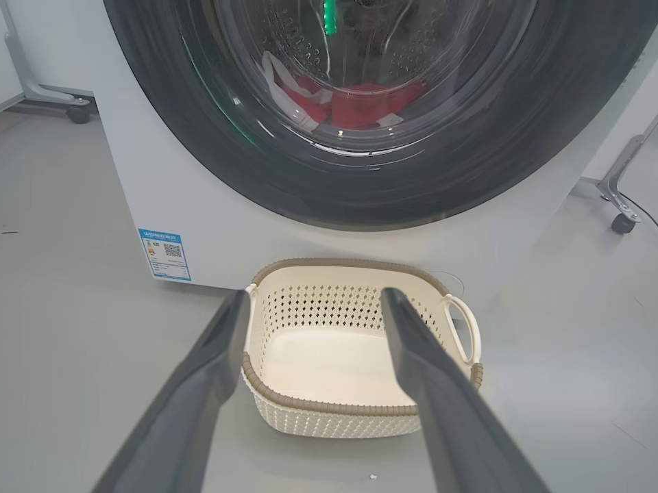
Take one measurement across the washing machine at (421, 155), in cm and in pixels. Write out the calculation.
Actual size ≈ 45.8 cm
Opposite edges: (112, 155), (593, 155)
Apparent size = 593 − 112 = 481 px
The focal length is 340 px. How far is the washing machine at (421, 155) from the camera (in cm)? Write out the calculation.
Depth = focal length × actual size ÷ apparent size = 340 × 45.8 ÷ 481 = 32.4 cm
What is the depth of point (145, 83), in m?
0.26
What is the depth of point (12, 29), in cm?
63.7
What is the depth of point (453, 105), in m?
0.32
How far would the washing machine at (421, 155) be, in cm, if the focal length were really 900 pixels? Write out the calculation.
Depth = focal length × actual size ÷ apparent size = 900 × 45.8 ÷ 481 = 85.7 cm
